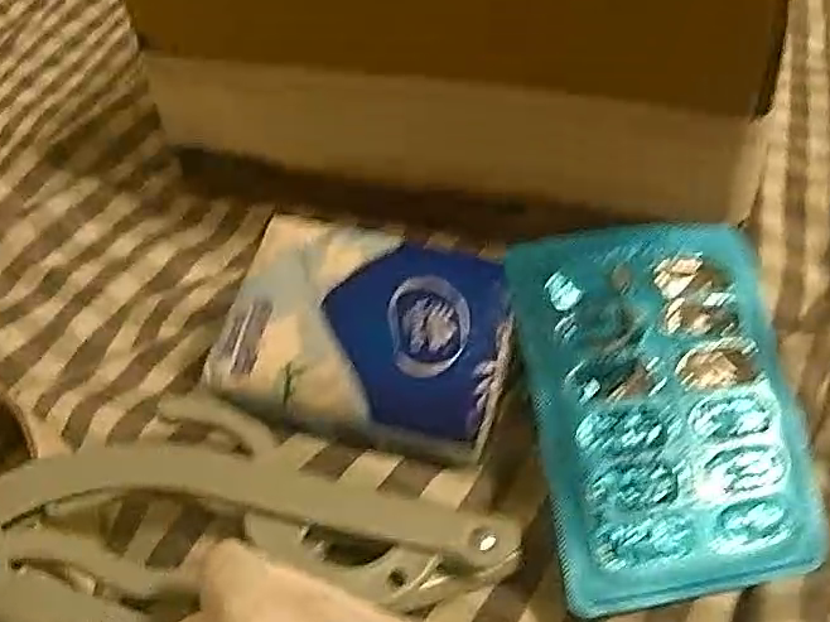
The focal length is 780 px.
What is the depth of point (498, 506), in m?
0.187
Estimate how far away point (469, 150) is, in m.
0.236
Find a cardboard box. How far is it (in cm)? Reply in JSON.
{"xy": [497, 67], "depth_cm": 20.8}
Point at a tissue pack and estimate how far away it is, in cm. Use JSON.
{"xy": [357, 336], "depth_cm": 18.9}
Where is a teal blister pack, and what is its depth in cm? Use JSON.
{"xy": [672, 438], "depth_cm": 18.0}
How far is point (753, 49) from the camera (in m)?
0.179
